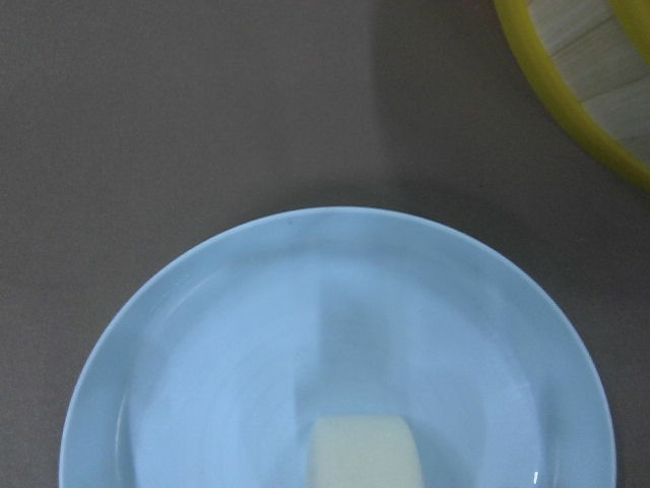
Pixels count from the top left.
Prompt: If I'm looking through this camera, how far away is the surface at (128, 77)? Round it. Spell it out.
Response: eighteen centimetres

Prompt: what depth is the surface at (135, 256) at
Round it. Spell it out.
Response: eighteen centimetres

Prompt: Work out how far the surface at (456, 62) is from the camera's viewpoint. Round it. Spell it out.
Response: eighteen centimetres

